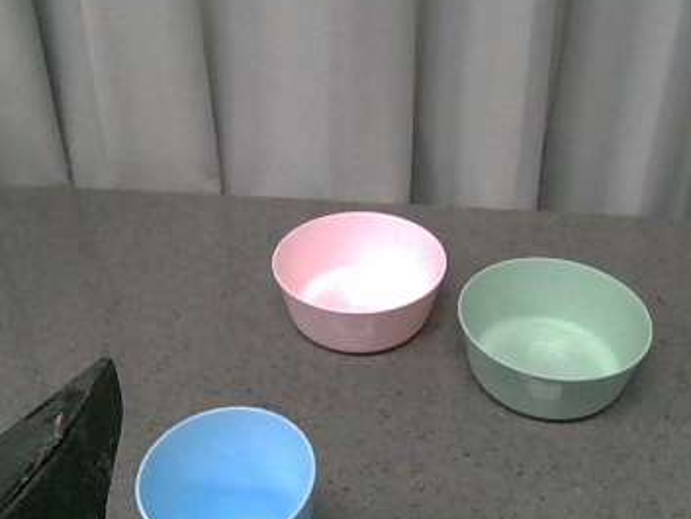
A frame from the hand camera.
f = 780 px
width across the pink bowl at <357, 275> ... 11.2 centimetres.
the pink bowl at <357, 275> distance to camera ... 58.8 centimetres.
